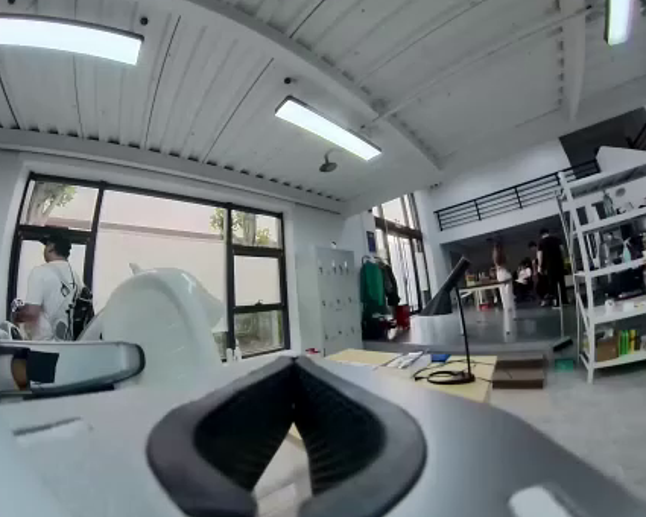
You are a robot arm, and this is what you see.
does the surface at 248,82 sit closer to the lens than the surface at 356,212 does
Yep

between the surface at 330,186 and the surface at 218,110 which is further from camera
The surface at 330,186

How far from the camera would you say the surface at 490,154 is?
2.54 m

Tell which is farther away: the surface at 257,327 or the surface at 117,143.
The surface at 257,327

